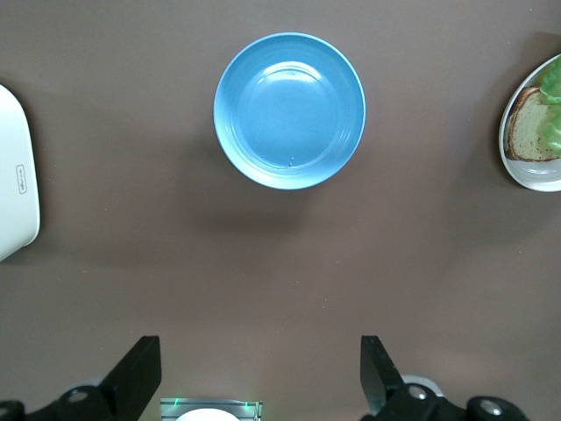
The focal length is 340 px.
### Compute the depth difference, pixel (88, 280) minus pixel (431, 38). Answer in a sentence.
Seen from the camera, pixel (88, 280) lies further off than pixel (431, 38) by about 0.098 metres.

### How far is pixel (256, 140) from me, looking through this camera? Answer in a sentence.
The distance from the camera to pixel (256, 140) comes out to 0.472 metres.

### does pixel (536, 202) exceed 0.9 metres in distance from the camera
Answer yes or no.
No

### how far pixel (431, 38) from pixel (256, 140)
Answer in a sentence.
The distance from pixel (431, 38) to pixel (256, 140) is 0.268 metres.

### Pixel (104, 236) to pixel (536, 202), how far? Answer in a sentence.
Pixel (536, 202) lies at a distance from pixel (104, 236) of about 0.684 metres.

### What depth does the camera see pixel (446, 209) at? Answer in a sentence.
From the lens, pixel (446, 209) is about 0.538 metres away.

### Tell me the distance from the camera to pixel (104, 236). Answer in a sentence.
The estimated depth of pixel (104, 236) from the camera is 0.516 metres.

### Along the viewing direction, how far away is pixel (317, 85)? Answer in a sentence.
From where the picture was taken, pixel (317, 85) is about 0.450 metres away.

